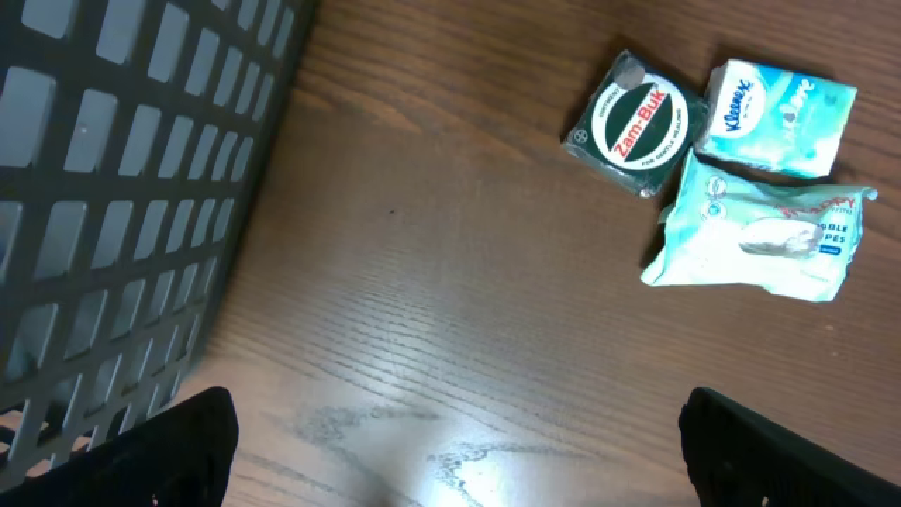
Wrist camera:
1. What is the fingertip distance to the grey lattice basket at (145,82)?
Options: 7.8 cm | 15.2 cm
15.2 cm
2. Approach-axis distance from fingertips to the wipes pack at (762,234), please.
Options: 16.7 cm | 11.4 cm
16.7 cm
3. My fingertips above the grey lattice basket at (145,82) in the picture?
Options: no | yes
no
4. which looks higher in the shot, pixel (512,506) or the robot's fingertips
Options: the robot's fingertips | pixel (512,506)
the robot's fingertips
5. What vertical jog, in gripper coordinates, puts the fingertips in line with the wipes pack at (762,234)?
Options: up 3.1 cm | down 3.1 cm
down 3.1 cm
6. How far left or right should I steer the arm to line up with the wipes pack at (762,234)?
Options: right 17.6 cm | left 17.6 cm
right 17.6 cm
